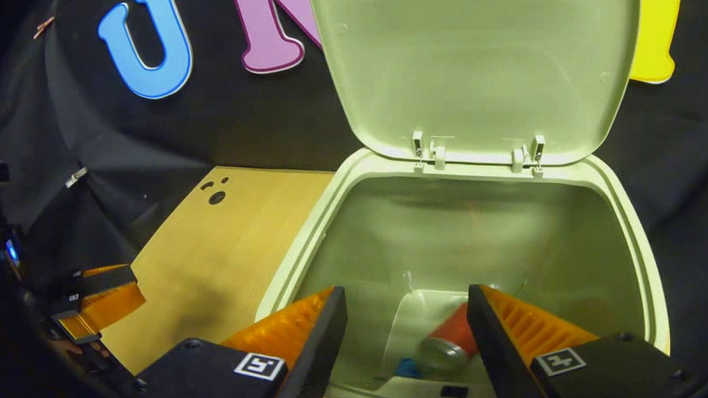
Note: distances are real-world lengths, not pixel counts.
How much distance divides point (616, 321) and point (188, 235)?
29.32 inches

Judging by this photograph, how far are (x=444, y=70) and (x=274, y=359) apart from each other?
176mm

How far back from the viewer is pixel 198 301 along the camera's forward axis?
17.67 inches

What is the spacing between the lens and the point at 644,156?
0.999ft

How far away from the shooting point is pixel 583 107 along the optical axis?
12.1cm

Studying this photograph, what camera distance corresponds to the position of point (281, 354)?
3.57 inches

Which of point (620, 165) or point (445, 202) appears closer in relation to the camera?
point (445, 202)

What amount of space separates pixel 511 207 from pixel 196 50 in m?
0.540

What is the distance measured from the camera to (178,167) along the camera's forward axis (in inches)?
31.00

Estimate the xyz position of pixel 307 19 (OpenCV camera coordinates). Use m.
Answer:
(-0.073, -0.262, 0.302)

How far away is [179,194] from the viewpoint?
0.784 meters

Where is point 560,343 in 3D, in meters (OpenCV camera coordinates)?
(0.072, 0.065, 0.072)

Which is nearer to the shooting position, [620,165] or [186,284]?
[620,165]

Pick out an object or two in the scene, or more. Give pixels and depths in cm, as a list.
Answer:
- bin (637, 263): 8.5 cm

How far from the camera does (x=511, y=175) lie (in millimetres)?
175

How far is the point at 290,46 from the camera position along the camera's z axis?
0.346m

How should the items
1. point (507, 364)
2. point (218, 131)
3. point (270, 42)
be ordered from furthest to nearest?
point (218, 131)
point (270, 42)
point (507, 364)

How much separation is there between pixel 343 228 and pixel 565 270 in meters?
0.181
